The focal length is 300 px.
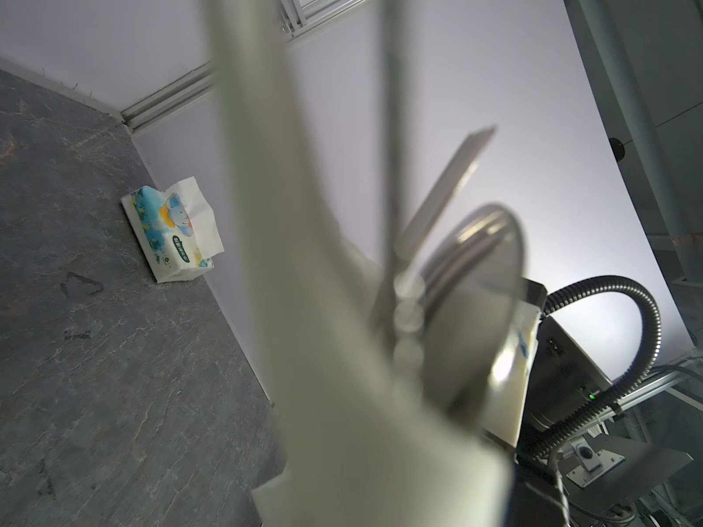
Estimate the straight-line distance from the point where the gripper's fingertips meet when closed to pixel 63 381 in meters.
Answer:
0.40

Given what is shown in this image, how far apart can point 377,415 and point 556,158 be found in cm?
75.0

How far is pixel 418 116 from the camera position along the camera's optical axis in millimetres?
641

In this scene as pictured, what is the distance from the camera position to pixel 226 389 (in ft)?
1.80

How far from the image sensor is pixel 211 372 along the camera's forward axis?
0.54 m

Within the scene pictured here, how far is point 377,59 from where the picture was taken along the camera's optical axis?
2.080ft

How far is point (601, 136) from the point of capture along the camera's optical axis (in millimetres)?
615

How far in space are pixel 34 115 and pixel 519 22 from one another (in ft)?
2.83

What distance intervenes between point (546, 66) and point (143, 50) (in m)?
0.80

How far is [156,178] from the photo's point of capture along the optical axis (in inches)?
26.66

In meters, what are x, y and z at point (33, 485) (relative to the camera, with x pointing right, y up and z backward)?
(-0.270, -0.178, -0.287)

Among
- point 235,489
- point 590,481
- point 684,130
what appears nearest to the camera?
point 235,489

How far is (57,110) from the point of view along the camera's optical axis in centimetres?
48.9

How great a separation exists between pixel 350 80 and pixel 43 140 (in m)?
0.51

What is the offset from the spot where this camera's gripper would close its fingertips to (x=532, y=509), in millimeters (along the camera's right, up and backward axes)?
(71, -53, -31)

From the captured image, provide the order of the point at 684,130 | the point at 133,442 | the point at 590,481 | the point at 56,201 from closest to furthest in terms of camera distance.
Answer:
the point at 133,442 → the point at 56,201 → the point at 590,481 → the point at 684,130

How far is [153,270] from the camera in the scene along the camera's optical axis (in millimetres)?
511

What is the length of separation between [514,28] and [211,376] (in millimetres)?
883

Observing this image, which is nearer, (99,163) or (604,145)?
(99,163)

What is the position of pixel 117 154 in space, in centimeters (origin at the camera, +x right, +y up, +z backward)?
(-40.9, 18.0, -56.9)

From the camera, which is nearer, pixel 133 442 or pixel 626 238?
pixel 133 442

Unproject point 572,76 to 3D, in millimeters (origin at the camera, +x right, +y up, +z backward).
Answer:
(493, 390, -607)

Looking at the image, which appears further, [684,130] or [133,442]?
[684,130]

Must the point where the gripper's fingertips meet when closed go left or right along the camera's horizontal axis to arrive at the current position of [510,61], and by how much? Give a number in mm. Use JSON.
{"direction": "right", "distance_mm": 340}

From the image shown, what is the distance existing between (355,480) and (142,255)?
1.786ft

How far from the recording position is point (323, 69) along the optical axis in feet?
2.12

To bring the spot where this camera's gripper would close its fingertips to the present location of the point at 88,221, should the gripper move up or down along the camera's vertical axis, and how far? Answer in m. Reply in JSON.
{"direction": "up", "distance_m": 0.105}
